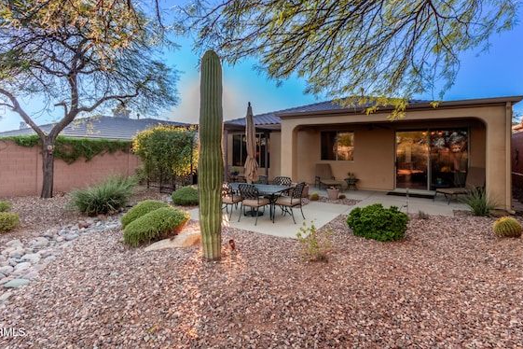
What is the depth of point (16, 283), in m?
3.627
